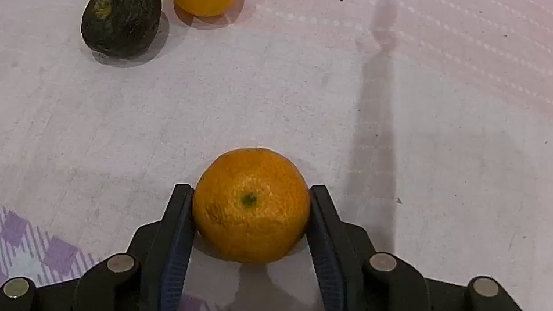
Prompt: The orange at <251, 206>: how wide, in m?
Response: 0.036 meters

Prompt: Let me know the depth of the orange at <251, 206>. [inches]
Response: 4.0 inches

